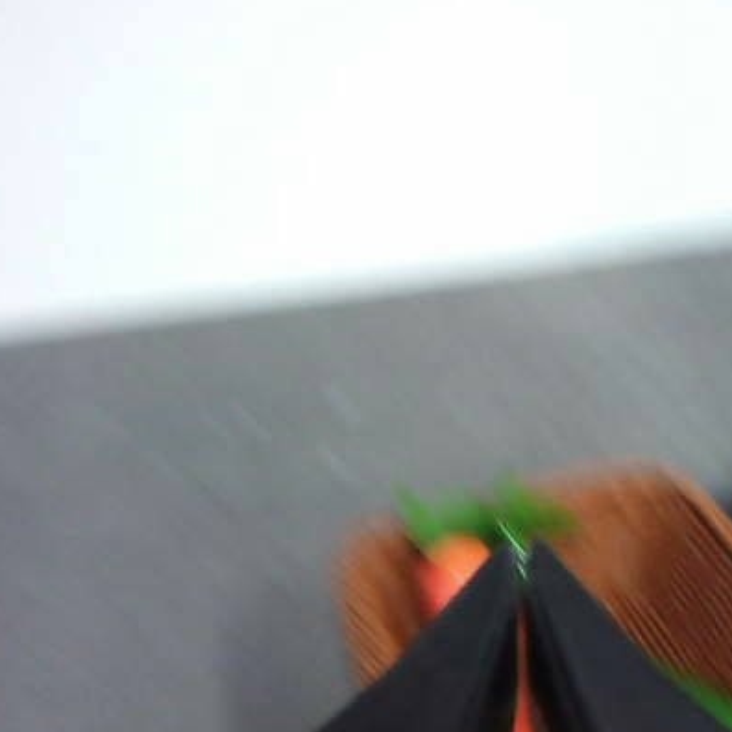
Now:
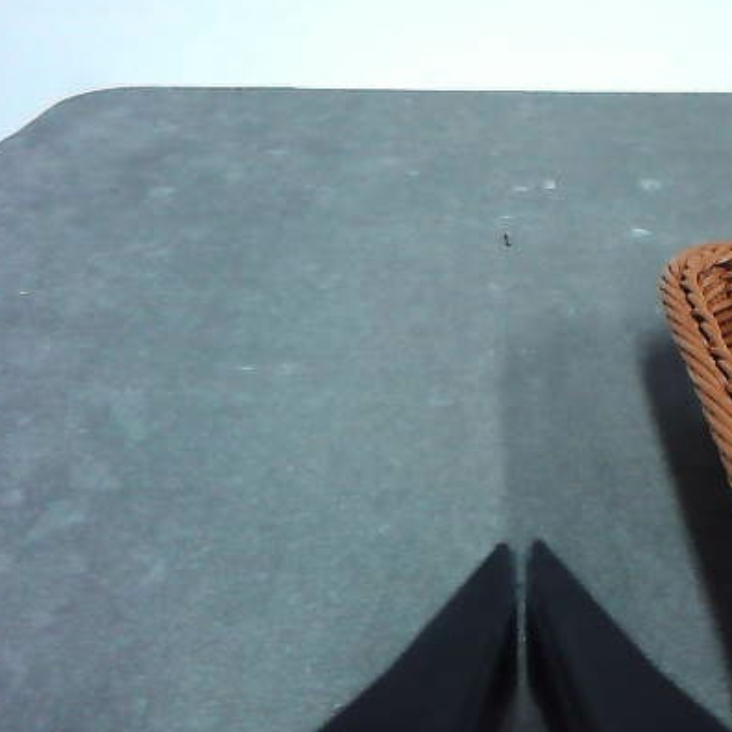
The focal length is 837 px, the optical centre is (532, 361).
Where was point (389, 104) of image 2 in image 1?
[85, 345]
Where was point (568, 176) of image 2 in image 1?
[268, 407]
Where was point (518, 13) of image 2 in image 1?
[203, 247]
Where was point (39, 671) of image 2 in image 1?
out of view
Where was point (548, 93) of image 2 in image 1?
[245, 306]
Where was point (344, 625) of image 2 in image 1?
out of view
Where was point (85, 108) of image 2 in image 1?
out of view
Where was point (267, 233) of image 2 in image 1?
out of view
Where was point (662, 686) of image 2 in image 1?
on the gripper
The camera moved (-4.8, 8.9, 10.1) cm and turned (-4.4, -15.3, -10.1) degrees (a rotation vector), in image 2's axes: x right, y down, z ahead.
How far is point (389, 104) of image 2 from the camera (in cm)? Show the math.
In image 1: (85, 345)
Lens distortion: small
With the camera's turn undone = (85, 345) rotated by (4.4, 15.3, 10.1) degrees = (353, 232)
Parallax in y = 232 − 104 = 128 px
Pixels from centre = 232 − 361 = -129 px
Depth = (focal length × move down − pixels from centre × move ahead) / parallax = (837 × 8.9 − (-129) × 10.1) / 128 = (7449.3 − (-1302.9)) / 128 = 8752.2 / 128 = 68.4 cm
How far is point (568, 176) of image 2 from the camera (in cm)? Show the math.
In image 1: (268, 407)
Lens distortion: small
With the camera's turn undone = (268, 407) rotated by (4.4, 15.3, 10.1) degrees = (501, 316)
Parallax in y = 316 − 176 = 140 px
Pixels from centre = 316 − 361 = -45 px
Depth = (focal length × move down − pixels from centre × move ahead) / parallax = (837 × 8.9 − (-45) × 10.1) / 140 = (7449.3 − (-454.5)) / 140 = 7903.8 / 140 = 56.5 cm
